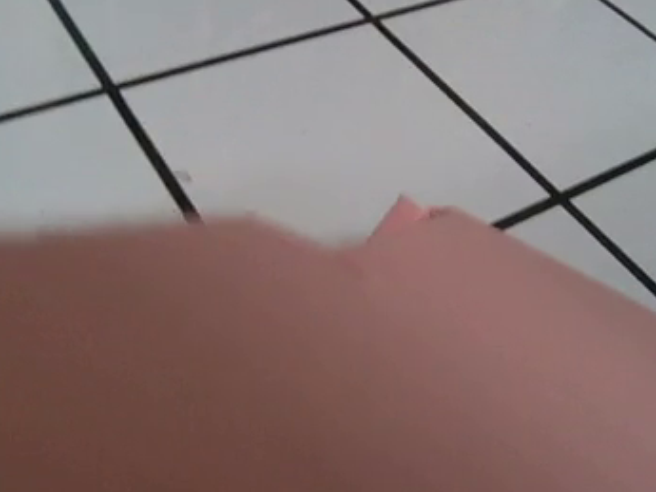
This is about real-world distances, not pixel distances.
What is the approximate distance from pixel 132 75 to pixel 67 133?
0.107 feet

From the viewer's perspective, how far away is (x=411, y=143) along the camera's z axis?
0.759 ft

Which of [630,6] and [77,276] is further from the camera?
[630,6]

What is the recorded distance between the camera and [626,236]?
0.709 feet

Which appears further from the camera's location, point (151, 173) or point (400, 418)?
point (151, 173)

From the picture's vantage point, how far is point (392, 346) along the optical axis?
164 millimetres

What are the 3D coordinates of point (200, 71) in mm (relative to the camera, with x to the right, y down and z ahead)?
(-41, -57, 242)

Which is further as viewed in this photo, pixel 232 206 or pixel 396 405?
pixel 232 206

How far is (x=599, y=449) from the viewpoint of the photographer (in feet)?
0.49

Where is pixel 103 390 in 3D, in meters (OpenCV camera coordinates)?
(-0.043, 0.028, 0.147)

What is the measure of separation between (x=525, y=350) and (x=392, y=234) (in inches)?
1.97

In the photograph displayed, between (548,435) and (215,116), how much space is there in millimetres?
135

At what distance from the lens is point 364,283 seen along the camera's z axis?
0.600ft

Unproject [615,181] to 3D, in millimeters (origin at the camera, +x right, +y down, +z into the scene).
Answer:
(89, -20, 231)

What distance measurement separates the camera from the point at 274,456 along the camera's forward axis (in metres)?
0.14

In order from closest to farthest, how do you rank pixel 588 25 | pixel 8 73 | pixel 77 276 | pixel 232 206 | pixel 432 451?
1. pixel 432 451
2. pixel 77 276
3. pixel 232 206
4. pixel 8 73
5. pixel 588 25

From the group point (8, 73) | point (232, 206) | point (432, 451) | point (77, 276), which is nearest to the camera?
point (432, 451)

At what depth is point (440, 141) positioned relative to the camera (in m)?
0.23

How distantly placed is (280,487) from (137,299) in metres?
0.06

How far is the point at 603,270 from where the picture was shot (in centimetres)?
20.7

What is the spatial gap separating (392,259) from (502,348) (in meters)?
0.04

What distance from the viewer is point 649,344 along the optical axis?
186 mm

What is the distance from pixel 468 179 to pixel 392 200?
0.03 metres
